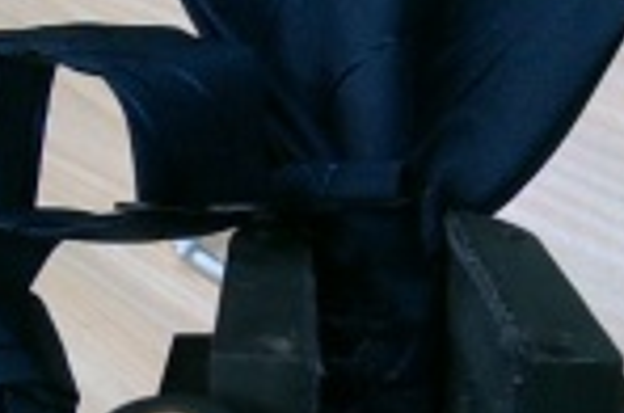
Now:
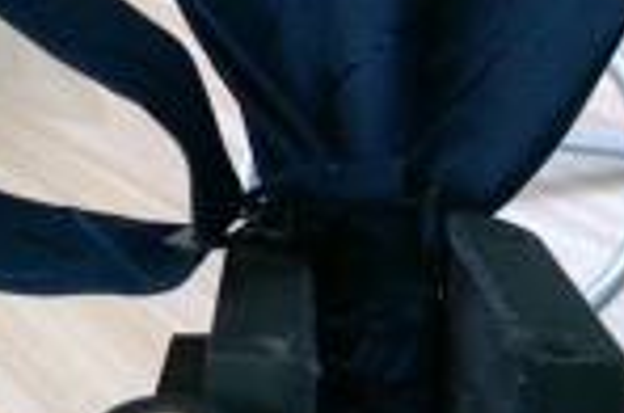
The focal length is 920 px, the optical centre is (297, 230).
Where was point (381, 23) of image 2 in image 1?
moved
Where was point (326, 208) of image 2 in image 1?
moved
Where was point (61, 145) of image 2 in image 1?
out of view
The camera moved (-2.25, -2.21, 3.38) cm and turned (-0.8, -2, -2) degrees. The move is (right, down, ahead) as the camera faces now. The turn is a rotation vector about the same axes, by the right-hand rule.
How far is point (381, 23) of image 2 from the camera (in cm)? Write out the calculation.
Same point in image 1: it moved, so can't triangulate
Estimated depth: about 10.3 cm
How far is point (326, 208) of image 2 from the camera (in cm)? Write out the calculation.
Same point in image 1: it moved, so can't triangulate
Estimated depth: about 10.5 cm
